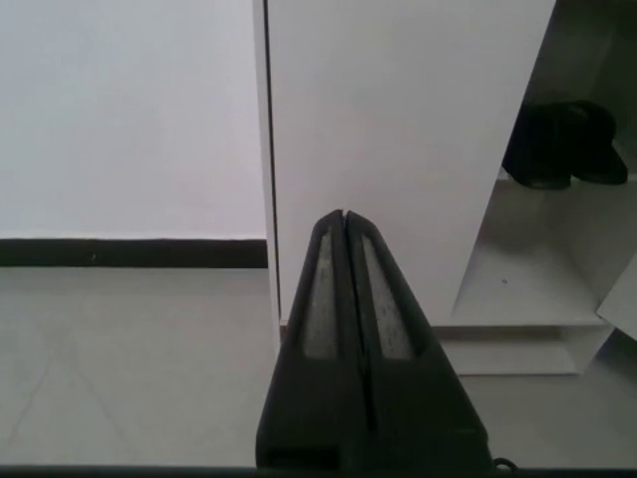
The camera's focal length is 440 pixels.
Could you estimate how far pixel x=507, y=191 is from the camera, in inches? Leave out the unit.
33.4

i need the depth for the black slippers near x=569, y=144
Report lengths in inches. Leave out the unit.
23.5

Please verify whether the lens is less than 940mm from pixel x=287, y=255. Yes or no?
yes

